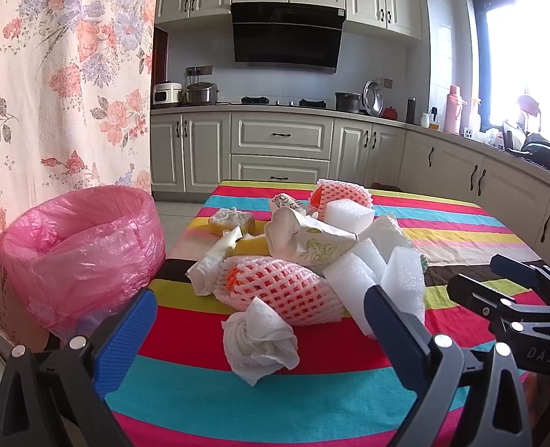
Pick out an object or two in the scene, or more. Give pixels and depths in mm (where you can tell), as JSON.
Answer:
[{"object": "pink bag", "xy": [87, 253], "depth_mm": 196}, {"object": "crumpled white tissue", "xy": [259, 339], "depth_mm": 171}, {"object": "striped tablecloth", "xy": [303, 406], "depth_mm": 158}, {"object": "floral curtain", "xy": [39, 95]}, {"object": "pink foam fruit net", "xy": [282, 289]}]

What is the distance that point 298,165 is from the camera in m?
1.82

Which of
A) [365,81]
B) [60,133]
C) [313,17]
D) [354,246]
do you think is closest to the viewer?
[354,246]

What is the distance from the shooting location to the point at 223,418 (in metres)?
0.14

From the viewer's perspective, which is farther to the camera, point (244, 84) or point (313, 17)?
point (244, 84)

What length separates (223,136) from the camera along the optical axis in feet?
5.73

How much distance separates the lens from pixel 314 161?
1.80 metres

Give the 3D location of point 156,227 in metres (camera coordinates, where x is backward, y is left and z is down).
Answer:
(-0.299, 0.153, 0.006)

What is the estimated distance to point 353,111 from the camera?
1.67 m

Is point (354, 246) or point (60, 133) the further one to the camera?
point (60, 133)

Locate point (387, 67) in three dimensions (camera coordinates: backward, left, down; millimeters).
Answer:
(-1873, -1103, -1473)

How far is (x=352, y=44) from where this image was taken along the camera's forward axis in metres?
1.80

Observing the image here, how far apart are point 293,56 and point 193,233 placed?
2048 millimetres

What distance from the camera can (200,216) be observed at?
1.451 ft

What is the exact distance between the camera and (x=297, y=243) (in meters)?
0.23

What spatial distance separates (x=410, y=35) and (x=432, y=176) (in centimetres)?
131.5

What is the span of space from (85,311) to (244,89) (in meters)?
2.27
